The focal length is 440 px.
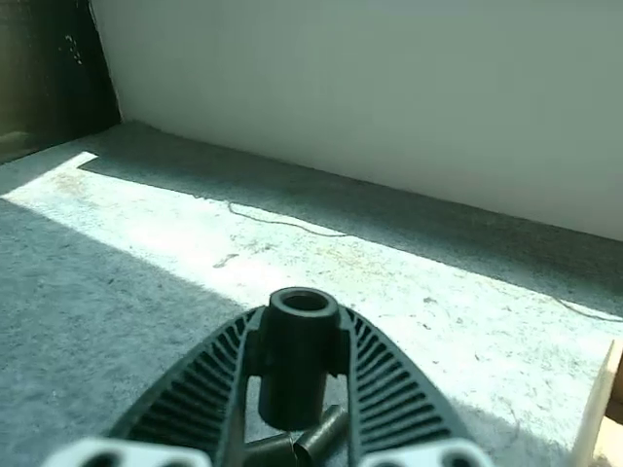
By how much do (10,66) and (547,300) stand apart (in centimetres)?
73.8

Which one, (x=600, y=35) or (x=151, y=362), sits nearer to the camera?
(x=151, y=362)

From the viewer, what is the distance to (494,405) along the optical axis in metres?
0.28

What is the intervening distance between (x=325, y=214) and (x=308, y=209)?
22mm

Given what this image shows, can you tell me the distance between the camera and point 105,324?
34.1 centimetres

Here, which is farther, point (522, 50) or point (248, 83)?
point (248, 83)

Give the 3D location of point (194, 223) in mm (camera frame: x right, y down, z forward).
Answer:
(-136, -12, 466)

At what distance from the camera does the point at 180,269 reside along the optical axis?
1.308 feet

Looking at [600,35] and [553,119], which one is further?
[553,119]

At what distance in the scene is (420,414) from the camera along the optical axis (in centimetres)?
8.5

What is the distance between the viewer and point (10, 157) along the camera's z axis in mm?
661

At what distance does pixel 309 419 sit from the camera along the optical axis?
0.12m

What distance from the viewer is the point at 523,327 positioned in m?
0.33

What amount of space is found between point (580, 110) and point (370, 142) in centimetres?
21.5

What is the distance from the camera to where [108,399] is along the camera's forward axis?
0.930ft

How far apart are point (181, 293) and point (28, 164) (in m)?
0.39

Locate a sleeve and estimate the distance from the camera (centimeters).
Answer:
(297, 355), 11.5 centimeters

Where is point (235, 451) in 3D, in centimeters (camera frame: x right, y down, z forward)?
(-1.7, 4.2, 8.4)
